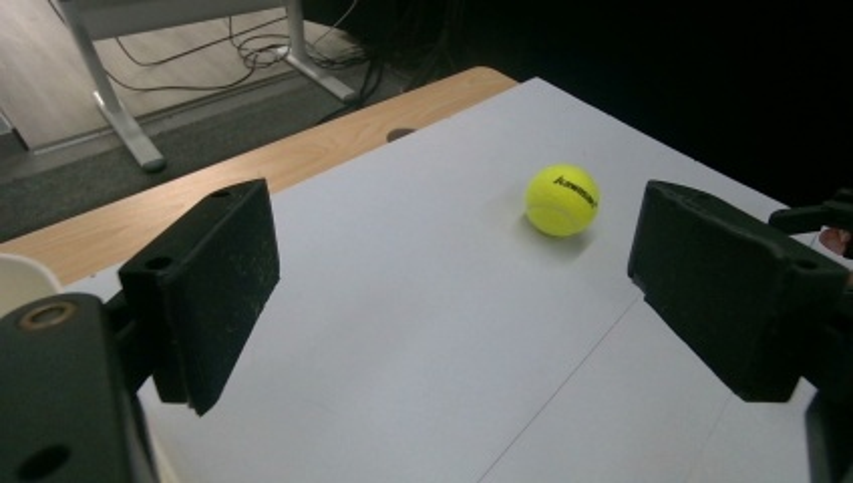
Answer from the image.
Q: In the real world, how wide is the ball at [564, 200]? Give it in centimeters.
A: 6.3 centimetres
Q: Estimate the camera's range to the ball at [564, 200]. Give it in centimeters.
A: 37.9 centimetres
